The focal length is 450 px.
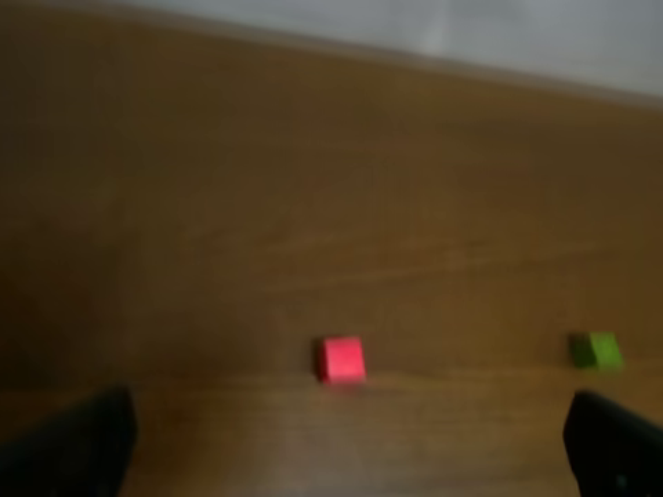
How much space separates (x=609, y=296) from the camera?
1.440 ft

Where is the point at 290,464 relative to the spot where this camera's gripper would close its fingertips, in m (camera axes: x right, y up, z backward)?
(-0.030, -0.109, -0.202)

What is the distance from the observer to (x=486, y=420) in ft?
1.135

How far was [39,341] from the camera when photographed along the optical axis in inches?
11.82

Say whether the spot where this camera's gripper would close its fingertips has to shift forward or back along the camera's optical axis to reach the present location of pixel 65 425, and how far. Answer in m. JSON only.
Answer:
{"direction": "back", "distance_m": 0.017}

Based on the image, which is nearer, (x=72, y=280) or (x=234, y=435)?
(x=234, y=435)

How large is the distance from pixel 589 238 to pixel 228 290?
0.379 metres

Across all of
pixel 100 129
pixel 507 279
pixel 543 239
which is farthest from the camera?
pixel 543 239

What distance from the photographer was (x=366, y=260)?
39.2 centimetres

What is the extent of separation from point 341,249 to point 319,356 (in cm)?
9.8

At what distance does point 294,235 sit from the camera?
386 millimetres

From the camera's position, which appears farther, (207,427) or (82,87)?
(82,87)

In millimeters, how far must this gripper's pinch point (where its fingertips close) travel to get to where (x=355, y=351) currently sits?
242

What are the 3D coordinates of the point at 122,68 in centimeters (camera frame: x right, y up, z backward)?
(-19.8, 17.0, -42.7)

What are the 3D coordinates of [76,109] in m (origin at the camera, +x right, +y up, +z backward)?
(-0.221, 0.121, -0.393)

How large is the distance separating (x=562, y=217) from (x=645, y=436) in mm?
456

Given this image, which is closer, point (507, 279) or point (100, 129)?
point (100, 129)

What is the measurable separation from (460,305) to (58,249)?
324mm

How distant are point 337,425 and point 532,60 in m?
0.513

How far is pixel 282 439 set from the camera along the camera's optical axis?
12.04 inches

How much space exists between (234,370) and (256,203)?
14.5 centimetres

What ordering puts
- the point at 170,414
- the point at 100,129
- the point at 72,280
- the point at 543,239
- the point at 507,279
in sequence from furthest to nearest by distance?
1. the point at 543,239
2. the point at 507,279
3. the point at 100,129
4. the point at 72,280
5. the point at 170,414

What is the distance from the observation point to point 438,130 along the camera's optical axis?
0.494 meters

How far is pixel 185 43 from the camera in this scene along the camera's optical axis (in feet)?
1.516

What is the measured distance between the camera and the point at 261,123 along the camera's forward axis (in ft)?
1.431

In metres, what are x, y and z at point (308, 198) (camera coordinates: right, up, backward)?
(-0.020, 0.046, -0.408)

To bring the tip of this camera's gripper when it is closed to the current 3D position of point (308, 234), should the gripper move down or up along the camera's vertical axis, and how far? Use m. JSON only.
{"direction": "up", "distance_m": 0.049}
